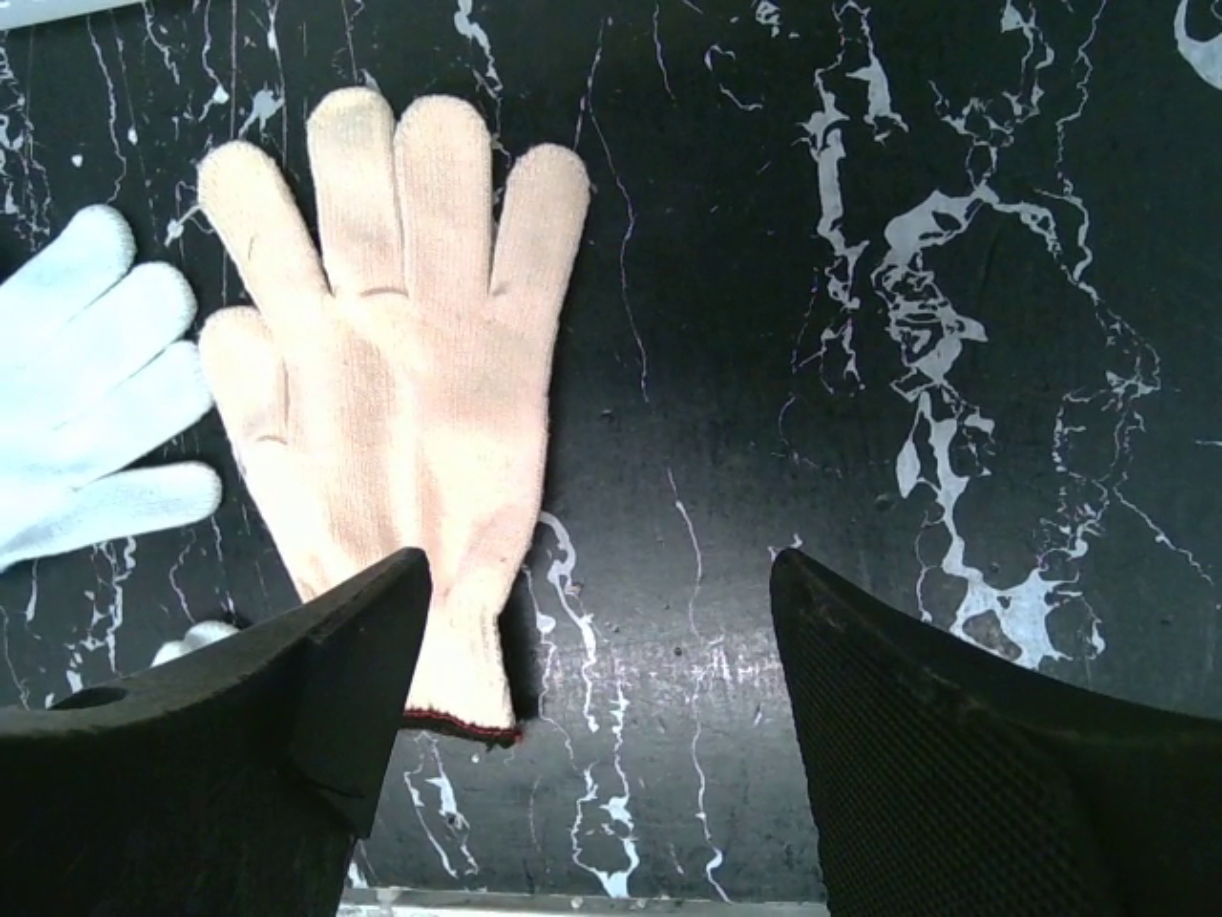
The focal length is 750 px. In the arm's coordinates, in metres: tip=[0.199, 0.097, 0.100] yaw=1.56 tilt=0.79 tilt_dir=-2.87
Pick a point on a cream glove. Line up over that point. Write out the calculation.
Cream glove: pixel (379, 390)
Going straight down, the gripper lands at: (681, 497)
Error right in the image ≈ -0.100 m
Error up in the image ≈ 0.033 m
Image right, in the arm's axes = (cos(yaw), sin(yaw)) = (cos(1.56), sin(1.56)) = (0.011, 1.000)
Image up, in the arm's axes = (-sin(yaw), cos(yaw)) = (-1.000, 0.011)
Move = error right × image right + error up × image up = -0.100 × (0.011, 1.000) + 0.033 × (-1.000, 0.011) = (-0.034, -0.100) m
New position = tip + move = (0.199, 0.097) + (-0.034, -0.100) = (0.165, -0.003) m
Length of the move = √((-0.034)² + (-0.100)²) = 0.106 m
Lined up before moving (within 0.02 m)? 0.106 ≥ 0.02, so no
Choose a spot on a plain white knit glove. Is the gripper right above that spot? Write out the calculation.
Plain white knit glove: pixel (104, 383)
Going straight down, the gripper lands at: (681, 497)
Error right in the image ≈ -0.217 m
Error up in the image ≈ 0.035 m
Image right, in the arm's axes = (cos(yaw), sin(yaw)) = (cos(1.56), sin(1.56)) = (0.011, 1.000)
Image up, in the arm's axes = (-sin(yaw), cos(yaw)) = (-1.000, 0.011)
Move = error right × image right + error up × image up = -0.217 × (0.011, 1.000) + 0.035 × (-1.000, 0.011) = (-0.037, -0.217) m
New position = tip + move = (0.199, 0.097) + (-0.037, -0.217) = (0.162, -0.120) m
Length of the move = √((-0.037)² + (-0.217)²) = 0.220 m
Lined up (within 0.02 m)? 0.220 ≥ 0.02, so no
